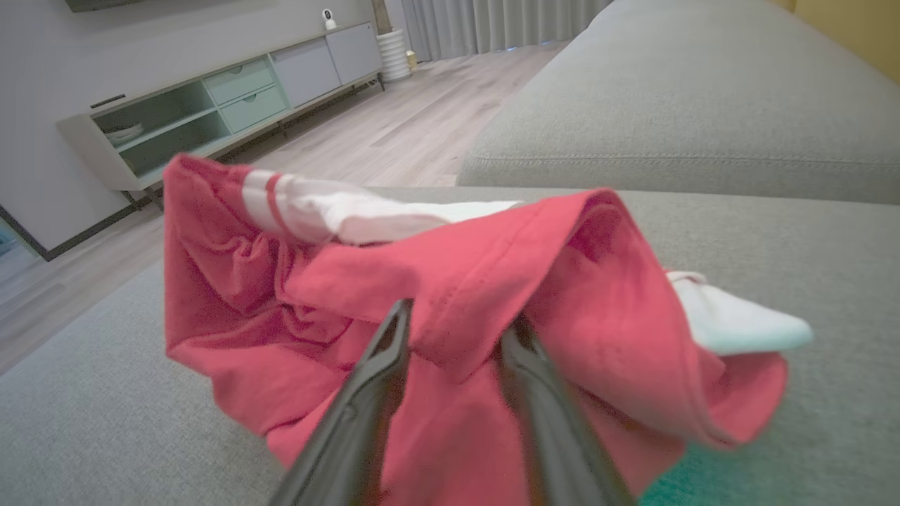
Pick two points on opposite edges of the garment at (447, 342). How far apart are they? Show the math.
Real span ≈ 24.2 cm
Endpoints: (165, 320), (786, 370)
Apparent span = √((786 − 165)² + (370 − 320)²) = 623 px
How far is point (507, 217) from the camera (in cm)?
11.1
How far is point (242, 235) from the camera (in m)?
0.160
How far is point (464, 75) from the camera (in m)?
2.657
